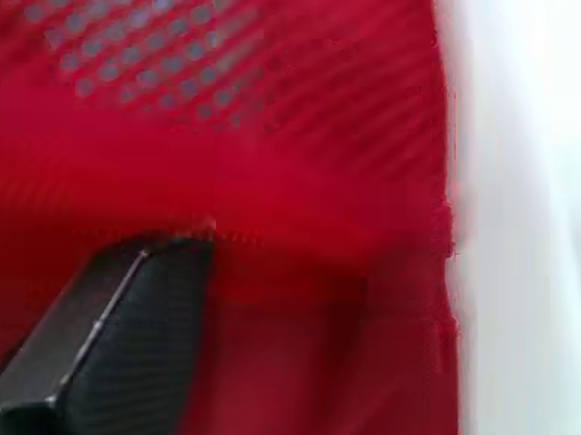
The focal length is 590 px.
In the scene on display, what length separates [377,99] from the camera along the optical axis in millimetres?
101

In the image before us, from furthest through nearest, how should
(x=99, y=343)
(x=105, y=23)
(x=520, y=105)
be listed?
(x=520, y=105)
(x=105, y=23)
(x=99, y=343)

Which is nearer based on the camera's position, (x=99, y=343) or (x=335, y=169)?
(x=99, y=343)

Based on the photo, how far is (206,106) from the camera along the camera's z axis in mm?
89

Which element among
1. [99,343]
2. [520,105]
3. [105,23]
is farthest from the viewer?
[520,105]

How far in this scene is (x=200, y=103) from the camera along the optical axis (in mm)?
89

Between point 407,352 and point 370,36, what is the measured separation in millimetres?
56

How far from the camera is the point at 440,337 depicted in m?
0.095

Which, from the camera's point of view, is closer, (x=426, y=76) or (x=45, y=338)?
(x=45, y=338)

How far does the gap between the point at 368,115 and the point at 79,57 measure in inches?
1.81

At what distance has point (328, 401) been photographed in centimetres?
9.5

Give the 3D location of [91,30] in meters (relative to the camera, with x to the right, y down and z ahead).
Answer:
(-0.029, -0.028, 0.089)

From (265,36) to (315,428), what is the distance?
6.4 cm

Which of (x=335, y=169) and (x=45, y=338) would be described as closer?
(x=45, y=338)

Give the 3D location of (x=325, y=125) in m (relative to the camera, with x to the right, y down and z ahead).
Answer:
(0.006, -0.015, 0.096)

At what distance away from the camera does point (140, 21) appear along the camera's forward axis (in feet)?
0.294

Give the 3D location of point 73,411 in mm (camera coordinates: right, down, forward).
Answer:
(-21, 19, 61)

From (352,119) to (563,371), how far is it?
0.216 ft

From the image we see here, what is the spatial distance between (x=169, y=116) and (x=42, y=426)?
0.045 metres

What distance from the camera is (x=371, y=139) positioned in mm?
99

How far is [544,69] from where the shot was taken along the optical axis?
147mm

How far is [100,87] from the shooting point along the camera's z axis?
0.284 ft
